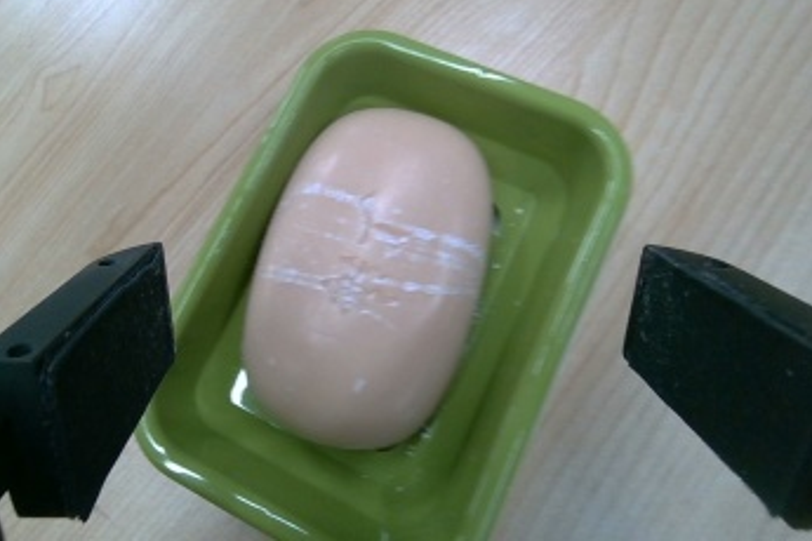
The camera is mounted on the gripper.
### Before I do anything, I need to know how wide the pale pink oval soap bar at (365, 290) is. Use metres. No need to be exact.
My estimate is 0.05 metres.

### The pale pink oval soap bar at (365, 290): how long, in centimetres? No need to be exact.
It's 9 centimetres long.

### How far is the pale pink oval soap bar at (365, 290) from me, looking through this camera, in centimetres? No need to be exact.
The depth is 12 centimetres.

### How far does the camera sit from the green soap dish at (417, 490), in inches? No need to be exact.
Depth: 6 inches.

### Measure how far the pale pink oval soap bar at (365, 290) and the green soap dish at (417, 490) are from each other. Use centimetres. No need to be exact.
About 6 centimetres apart.

